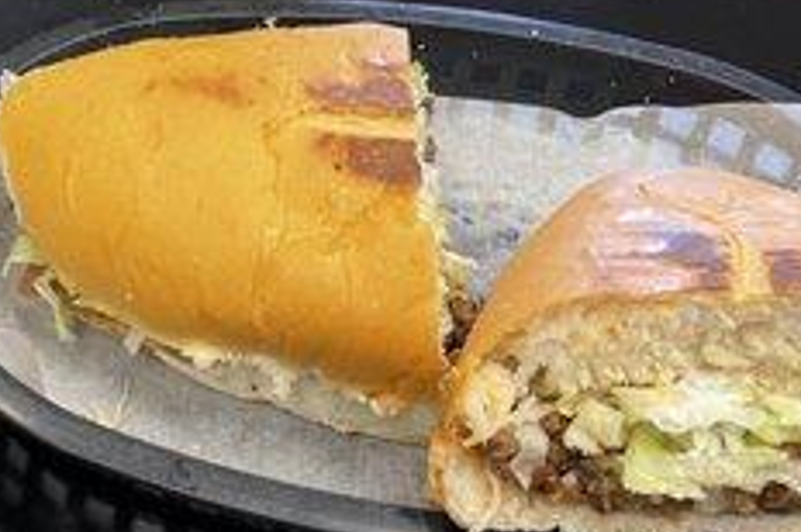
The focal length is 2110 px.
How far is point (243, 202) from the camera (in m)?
0.475
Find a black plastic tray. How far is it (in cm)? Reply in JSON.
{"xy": [457, 74], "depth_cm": 54.7}
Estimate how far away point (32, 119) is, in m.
0.499
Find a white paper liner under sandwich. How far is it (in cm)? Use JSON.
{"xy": [264, 437], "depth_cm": 47.3}
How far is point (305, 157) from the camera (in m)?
0.479
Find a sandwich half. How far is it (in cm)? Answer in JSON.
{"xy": [726, 378], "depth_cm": 45.2}
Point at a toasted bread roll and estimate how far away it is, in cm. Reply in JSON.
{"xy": [246, 209], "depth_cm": 47.4}
